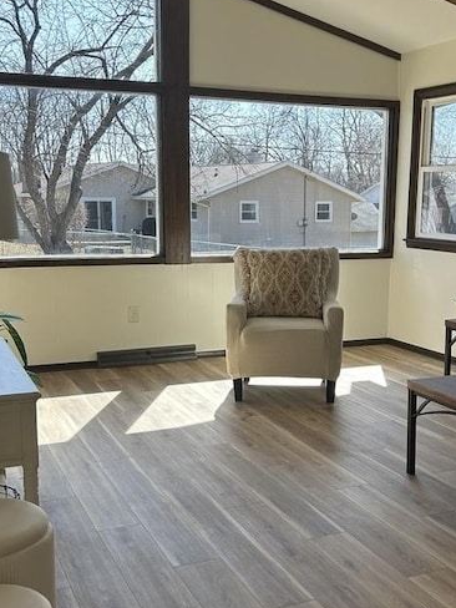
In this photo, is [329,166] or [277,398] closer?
[277,398]

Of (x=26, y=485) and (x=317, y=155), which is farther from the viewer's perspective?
(x=317, y=155)

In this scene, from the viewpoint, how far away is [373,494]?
11.3ft

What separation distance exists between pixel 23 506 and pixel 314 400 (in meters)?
3.00

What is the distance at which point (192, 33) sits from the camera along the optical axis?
232 inches

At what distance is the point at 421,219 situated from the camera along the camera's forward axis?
250 inches

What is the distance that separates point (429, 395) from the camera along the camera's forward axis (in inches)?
135

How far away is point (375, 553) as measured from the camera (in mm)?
2876

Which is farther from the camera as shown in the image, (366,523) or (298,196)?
(298,196)

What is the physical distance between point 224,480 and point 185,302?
8.77 feet

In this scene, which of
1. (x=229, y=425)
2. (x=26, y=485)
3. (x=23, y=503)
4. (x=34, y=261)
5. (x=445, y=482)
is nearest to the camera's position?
(x=23, y=503)

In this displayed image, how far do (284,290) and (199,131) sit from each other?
1.62 metres

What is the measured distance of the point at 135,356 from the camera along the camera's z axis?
602 centimetres

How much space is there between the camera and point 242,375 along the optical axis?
4933mm

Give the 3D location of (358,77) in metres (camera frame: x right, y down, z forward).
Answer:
(1.07, -1.85, 6.39)

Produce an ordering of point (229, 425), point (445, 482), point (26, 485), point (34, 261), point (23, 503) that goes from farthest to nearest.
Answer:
point (34, 261) > point (229, 425) > point (445, 482) > point (26, 485) > point (23, 503)

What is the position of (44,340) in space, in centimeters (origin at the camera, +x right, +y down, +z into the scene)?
(-134, 27, 582)

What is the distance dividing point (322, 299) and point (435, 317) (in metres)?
1.36

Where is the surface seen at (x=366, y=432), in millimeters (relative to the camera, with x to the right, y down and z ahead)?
(775, 719, 4321)

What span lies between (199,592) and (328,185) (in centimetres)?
446

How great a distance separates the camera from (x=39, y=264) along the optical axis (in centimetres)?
573

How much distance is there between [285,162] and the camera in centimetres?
637

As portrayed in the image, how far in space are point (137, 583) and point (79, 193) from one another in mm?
3692
